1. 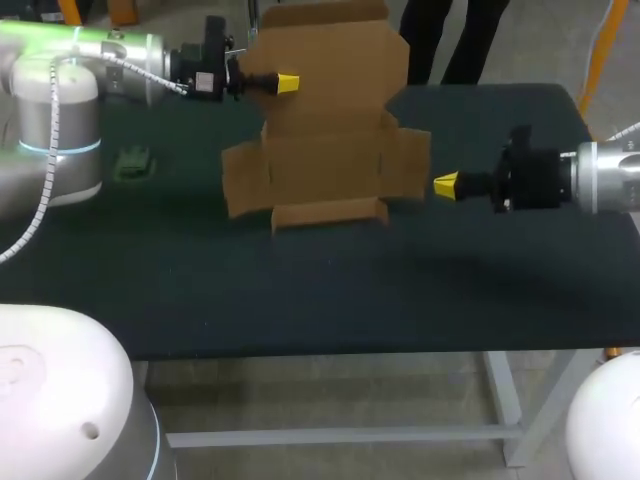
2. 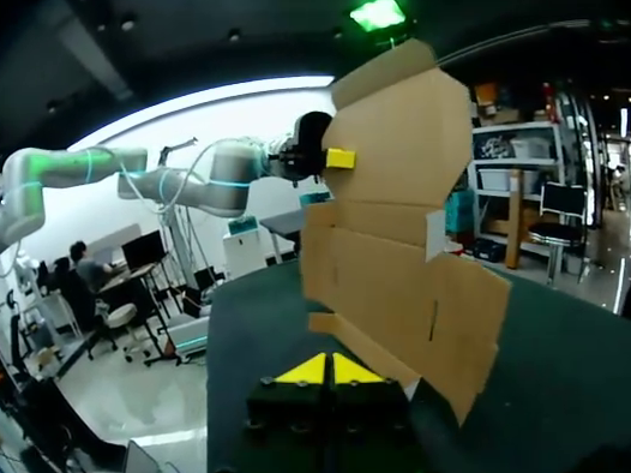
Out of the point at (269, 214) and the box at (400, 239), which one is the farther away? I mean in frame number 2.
point at (269, 214)
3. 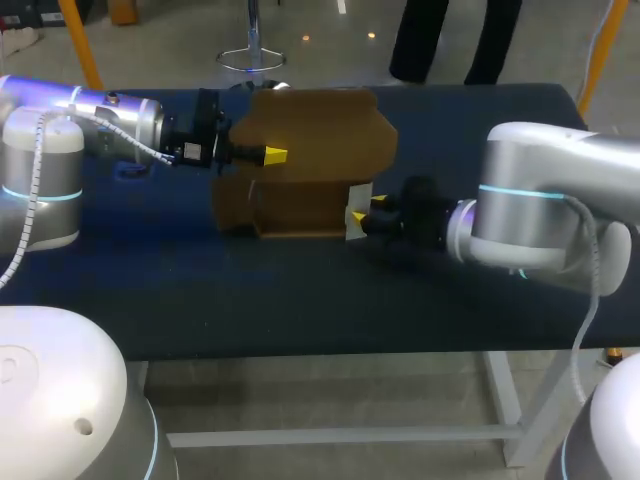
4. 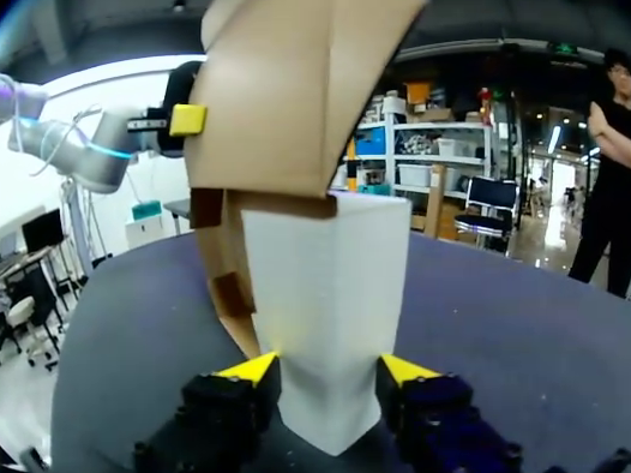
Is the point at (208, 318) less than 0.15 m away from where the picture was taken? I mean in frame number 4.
No.
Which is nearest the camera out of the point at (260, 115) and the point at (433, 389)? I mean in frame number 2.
point at (433, 389)
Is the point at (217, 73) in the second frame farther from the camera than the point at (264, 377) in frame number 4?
Yes.
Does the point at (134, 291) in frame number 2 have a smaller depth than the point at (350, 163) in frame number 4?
No.
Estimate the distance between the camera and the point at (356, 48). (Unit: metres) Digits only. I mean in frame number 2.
3.1
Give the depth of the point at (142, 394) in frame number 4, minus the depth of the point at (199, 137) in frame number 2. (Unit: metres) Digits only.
-2.7
